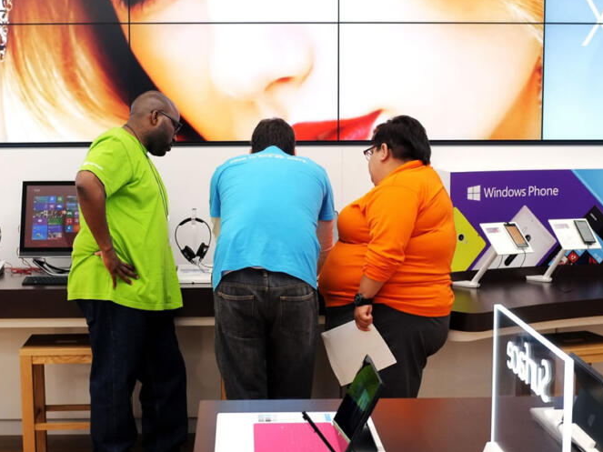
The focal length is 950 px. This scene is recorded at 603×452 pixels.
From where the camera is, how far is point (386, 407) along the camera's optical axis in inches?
95.1

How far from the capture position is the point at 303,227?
341cm

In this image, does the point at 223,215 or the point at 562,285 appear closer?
the point at 223,215

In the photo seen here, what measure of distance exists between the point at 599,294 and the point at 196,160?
1.91 m

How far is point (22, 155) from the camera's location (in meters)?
4.40

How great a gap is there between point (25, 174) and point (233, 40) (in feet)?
3.79

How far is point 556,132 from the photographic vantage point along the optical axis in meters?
4.66

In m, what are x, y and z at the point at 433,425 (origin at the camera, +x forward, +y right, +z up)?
(2.27, 0.32, -0.48)

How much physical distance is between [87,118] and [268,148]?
128 centimetres

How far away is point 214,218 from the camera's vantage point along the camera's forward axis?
11.9ft

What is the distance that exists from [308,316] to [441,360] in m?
0.94

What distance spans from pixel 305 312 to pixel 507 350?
1.67 metres

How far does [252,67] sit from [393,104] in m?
0.70

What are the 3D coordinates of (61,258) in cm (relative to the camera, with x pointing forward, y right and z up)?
(440, -113, -15)

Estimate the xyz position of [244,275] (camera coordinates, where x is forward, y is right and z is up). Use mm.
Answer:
(3388, -206, -177)

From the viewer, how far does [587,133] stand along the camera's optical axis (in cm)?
468

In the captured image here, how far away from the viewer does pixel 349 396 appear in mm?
2106

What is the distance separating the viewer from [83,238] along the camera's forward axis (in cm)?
346

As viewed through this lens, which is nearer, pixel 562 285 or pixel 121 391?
pixel 121 391

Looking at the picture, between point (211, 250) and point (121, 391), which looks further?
point (211, 250)

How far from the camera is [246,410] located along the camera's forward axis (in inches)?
93.1
